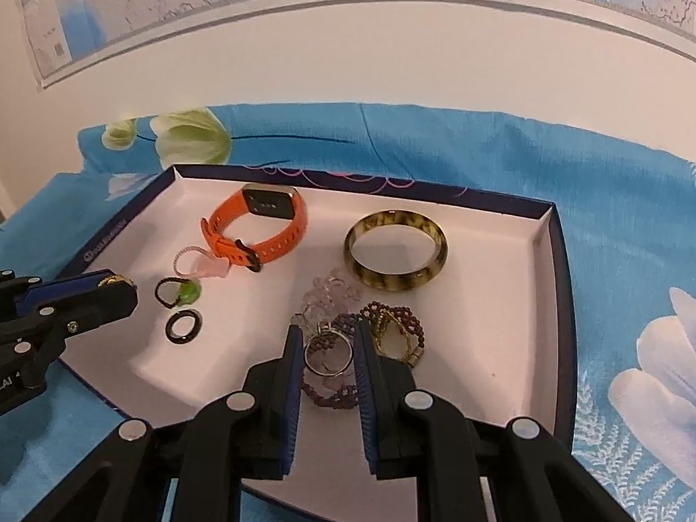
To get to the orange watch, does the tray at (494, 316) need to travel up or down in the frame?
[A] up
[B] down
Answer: A
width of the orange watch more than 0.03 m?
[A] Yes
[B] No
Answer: A
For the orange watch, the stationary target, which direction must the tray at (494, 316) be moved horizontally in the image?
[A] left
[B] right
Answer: A
